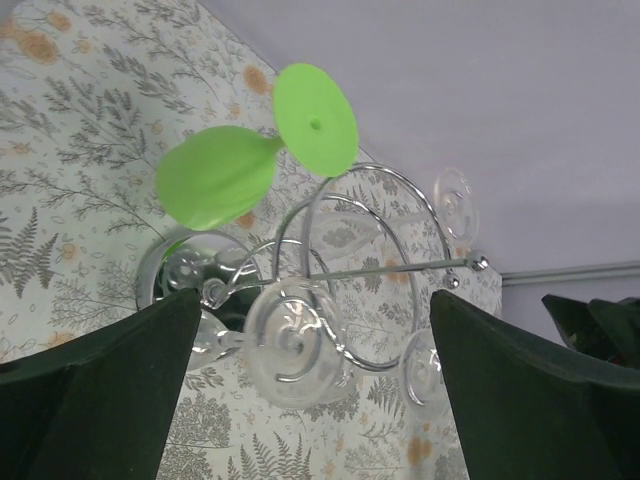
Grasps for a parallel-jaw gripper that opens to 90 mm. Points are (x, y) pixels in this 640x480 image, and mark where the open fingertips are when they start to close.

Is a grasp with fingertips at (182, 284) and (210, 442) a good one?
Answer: No

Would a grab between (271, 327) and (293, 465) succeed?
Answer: No

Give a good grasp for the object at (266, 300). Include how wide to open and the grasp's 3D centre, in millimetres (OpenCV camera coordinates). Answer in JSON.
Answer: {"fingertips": [[264, 419], [271, 265]], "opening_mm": 90, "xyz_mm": [-33, 56, 234]}

